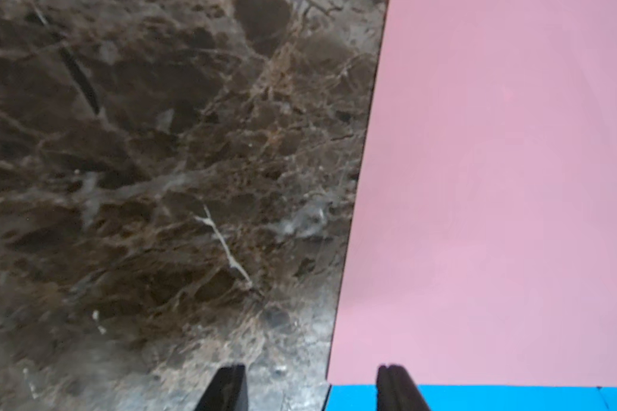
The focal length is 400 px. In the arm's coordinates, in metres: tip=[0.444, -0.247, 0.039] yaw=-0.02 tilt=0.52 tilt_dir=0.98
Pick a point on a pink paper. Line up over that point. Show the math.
Pink paper: at (570, 107)
Where the gripper would land: (285, 337)
Error right in the image ≈ 0.106 m
Error up in the image ≈ 0.066 m
Image right, in the arm's axes = (cos(yaw), sin(yaw)) = (cos(-0.02), sin(-0.02)) = (1.000, -0.020)
Image up, in the arm's axes = (-sin(yaw), cos(yaw)) = (0.020, 1.000)
Move = error right × image right + error up × image up = 0.106 × (1.000, -0.020) + 0.066 × (0.020, 1.000) = (0.107, 0.064) m
New position = tip + move = (0.444, -0.247) + (0.107, 0.064) = (0.551, -0.183) m
Length of the move = √(0.107² + 0.064²) = 0.125 m
Lined up to begin with (within 0.02 m)? 0.125 ≥ 0.02, so no
